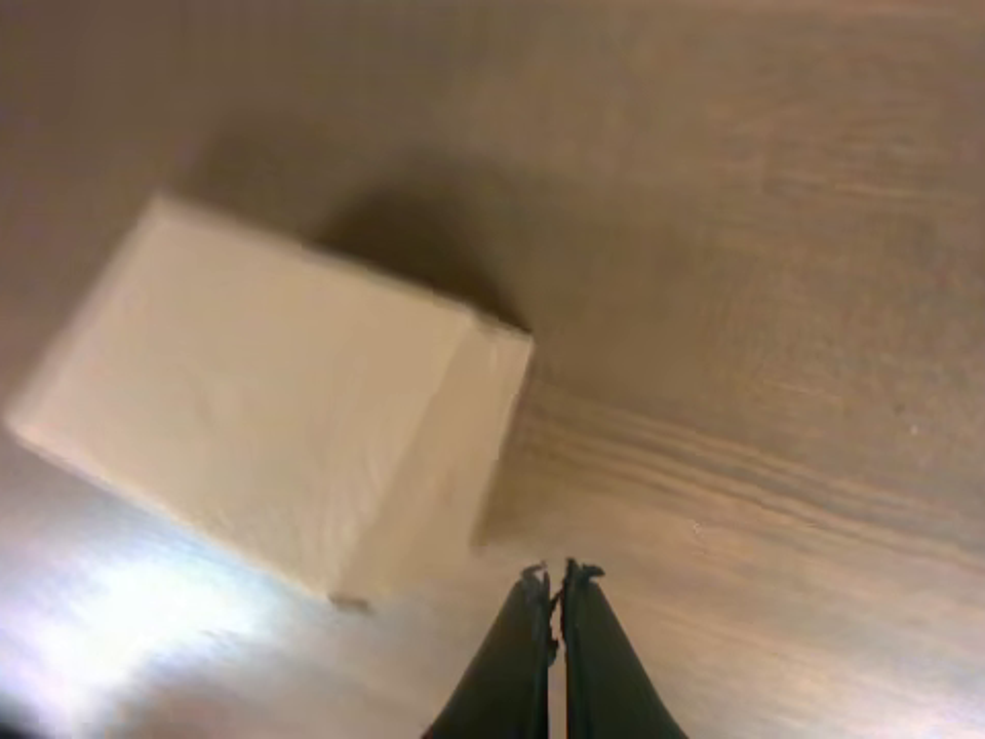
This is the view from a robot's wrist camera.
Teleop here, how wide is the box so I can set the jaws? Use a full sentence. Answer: From the image, the width of the box is estimated at 14 centimetres.
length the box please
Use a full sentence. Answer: The object referred to as the box is roughly 23 centimetres long.
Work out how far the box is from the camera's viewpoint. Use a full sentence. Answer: The range from the camera to the box is 31 centimetres.
